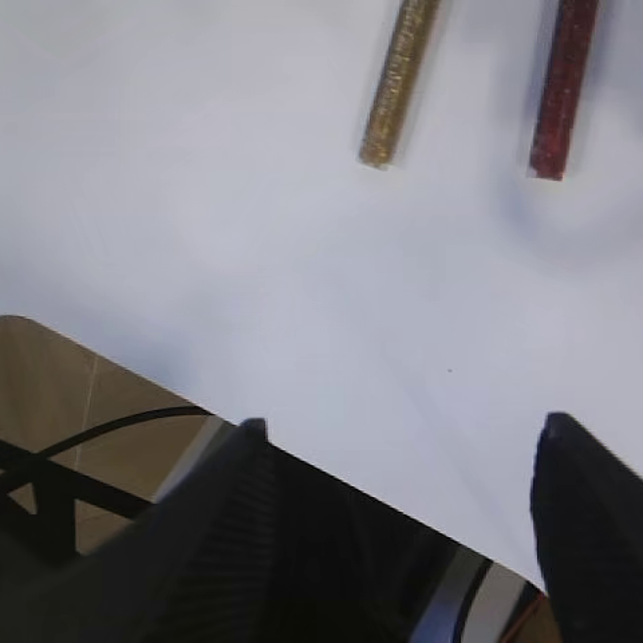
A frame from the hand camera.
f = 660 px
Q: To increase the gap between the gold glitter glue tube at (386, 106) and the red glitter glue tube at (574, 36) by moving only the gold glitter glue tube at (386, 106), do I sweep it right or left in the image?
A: Left
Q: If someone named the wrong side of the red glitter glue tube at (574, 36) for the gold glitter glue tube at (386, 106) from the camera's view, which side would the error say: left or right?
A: Right
